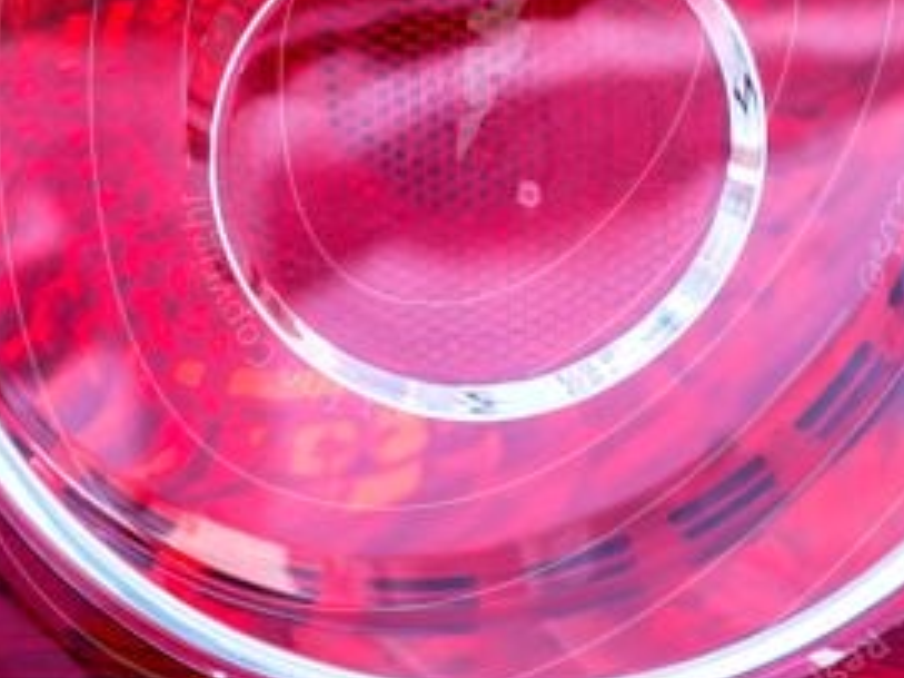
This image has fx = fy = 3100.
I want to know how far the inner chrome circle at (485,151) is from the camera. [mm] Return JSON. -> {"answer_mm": 434}
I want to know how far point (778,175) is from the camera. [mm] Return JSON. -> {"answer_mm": 446}
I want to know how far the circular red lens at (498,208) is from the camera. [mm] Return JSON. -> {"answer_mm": 436}
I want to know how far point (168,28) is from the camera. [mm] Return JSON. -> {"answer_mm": 439}
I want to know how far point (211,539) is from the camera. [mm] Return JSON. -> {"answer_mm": 451}
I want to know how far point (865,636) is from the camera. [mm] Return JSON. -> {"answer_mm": 457}
